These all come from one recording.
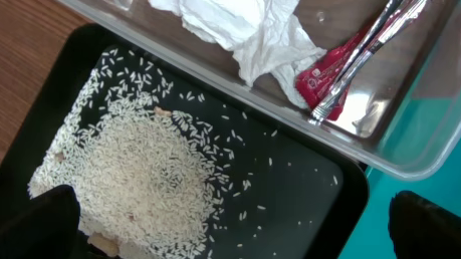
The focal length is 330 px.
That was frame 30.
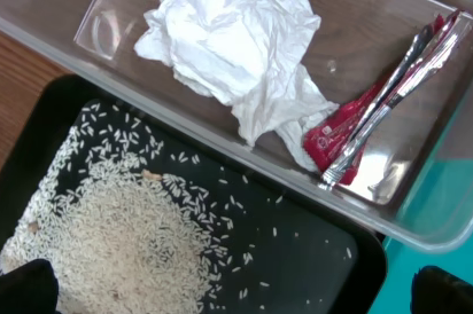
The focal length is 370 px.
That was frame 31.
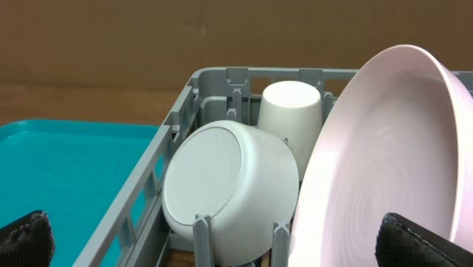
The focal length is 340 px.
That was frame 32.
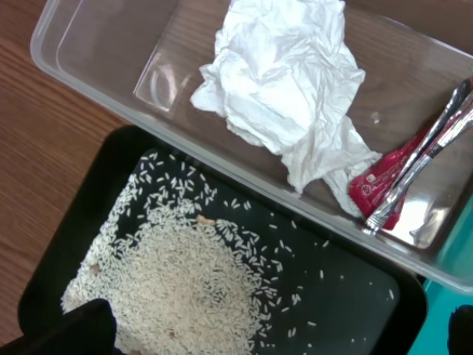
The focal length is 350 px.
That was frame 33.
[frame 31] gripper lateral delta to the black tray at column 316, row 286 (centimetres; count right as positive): +6.0
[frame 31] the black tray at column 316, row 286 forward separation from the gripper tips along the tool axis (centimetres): 13.4
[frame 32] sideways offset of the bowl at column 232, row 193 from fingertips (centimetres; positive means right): +1.3
